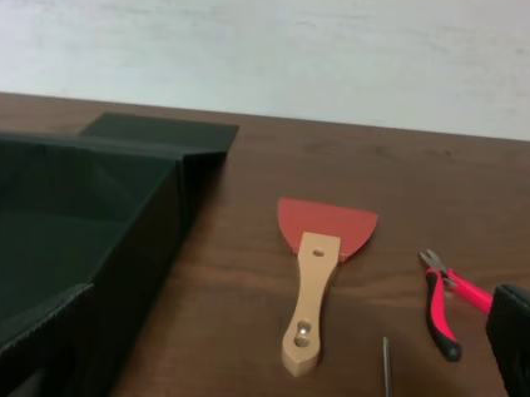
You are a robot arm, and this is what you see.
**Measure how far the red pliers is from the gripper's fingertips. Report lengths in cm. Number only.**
27.9

